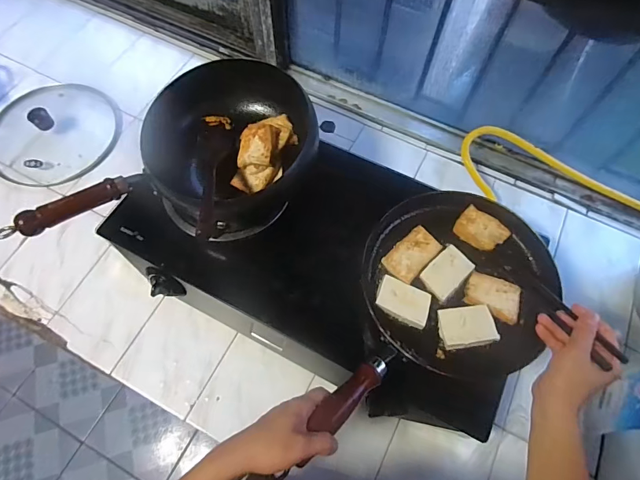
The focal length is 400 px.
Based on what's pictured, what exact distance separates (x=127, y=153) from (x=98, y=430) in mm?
923

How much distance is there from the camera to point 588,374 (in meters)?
0.423

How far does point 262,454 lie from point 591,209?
0.756 metres

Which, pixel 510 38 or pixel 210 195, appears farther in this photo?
pixel 510 38

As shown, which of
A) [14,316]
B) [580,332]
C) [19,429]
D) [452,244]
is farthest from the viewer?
[19,429]

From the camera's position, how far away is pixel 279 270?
0.650 m

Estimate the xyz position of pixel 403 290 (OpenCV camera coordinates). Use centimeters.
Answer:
(12.4, 7.5, 59.2)

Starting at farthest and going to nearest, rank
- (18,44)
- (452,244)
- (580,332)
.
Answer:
(18,44) > (452,244) > (580,332)

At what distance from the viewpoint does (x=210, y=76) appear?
689 millimetres

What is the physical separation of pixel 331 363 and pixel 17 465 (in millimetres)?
1177

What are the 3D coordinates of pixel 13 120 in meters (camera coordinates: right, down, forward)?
(-0.633, -0.247, 0.822)

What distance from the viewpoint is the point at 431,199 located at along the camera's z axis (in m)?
0.649

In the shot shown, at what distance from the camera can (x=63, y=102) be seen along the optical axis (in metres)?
0.859

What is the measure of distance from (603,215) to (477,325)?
419 millimetres

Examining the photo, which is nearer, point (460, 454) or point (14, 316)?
point (460, 454)

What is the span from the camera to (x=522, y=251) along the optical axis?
0.620 m

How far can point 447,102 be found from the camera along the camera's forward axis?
84.3 cm

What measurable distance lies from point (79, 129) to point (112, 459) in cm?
99.6

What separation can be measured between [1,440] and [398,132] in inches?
57.25

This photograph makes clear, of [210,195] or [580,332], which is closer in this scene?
[580,332]

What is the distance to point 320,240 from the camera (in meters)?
0.662

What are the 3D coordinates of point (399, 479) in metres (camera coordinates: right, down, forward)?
(0.119, 0.358, 0.594)

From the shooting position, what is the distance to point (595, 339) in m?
0.446
